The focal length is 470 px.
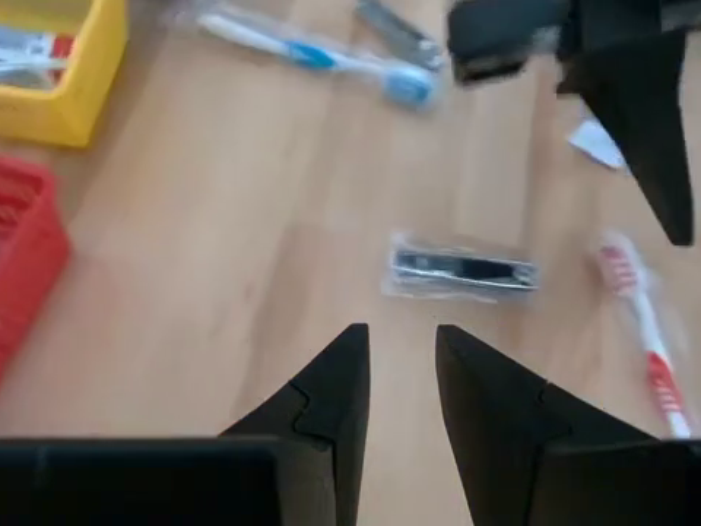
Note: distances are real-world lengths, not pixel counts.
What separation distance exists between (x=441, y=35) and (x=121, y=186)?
0.781ft

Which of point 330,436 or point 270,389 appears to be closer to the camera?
point 330,436

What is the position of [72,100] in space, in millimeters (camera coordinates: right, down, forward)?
(-134, -78, 230)

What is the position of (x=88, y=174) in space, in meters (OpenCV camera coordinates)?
(-0.145, -0.049, 0.263)

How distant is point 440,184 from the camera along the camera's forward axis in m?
0.29

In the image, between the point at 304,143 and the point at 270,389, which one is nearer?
the point at 270,389

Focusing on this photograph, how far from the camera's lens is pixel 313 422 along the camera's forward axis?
63 millimetres

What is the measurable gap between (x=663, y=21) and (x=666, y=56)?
0.02 metres

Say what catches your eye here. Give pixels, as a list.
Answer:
- clear packet (462, 269)

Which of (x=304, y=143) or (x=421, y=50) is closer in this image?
(x=304, y=143)

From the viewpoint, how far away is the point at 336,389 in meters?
0.07

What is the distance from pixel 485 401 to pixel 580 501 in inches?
0.99

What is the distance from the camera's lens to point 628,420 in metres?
0.25

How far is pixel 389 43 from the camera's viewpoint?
0.33m

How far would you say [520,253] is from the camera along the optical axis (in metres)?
0.28

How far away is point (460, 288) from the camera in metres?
0.26

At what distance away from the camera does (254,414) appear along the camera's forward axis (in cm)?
6.7

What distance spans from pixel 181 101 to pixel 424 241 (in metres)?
0.17
